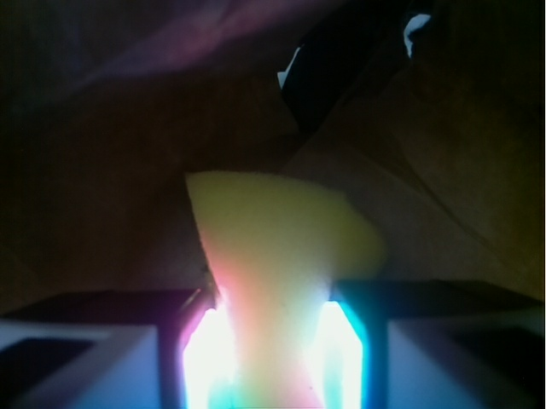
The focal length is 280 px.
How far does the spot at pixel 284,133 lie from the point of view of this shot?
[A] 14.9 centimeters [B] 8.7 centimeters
B
